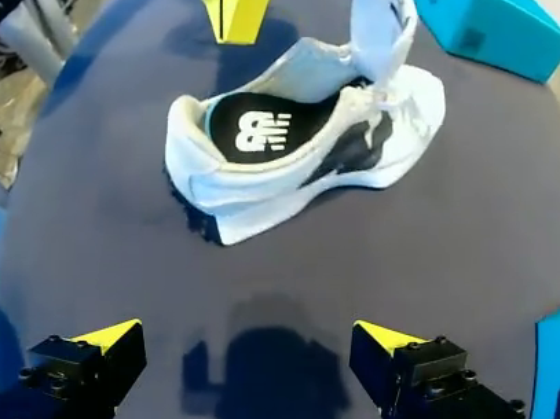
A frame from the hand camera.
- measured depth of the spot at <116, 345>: 0.072 metres
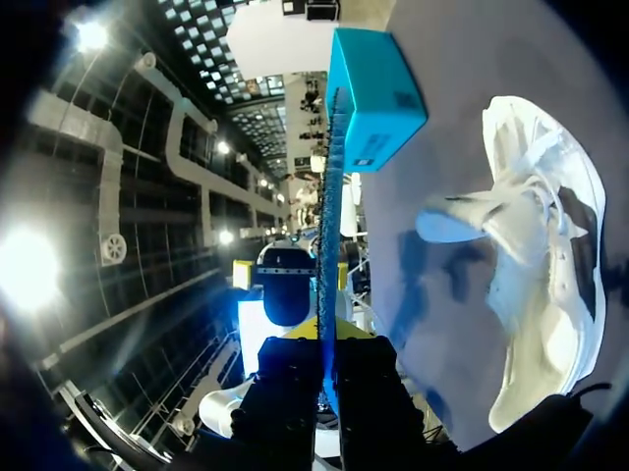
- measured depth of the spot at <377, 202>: 0.694 metres
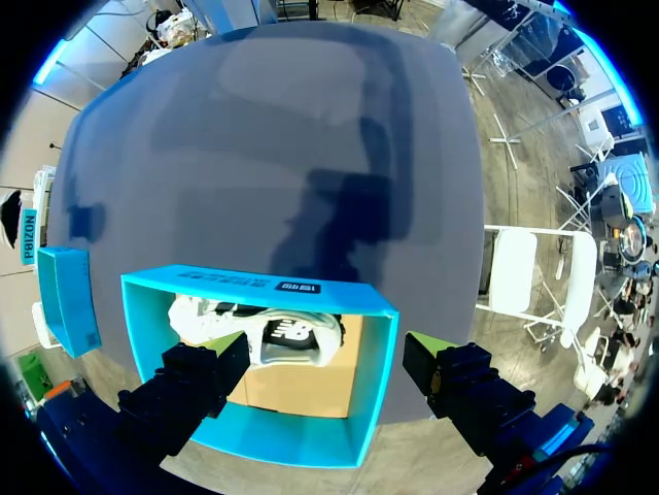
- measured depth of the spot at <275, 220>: 0.343 metres
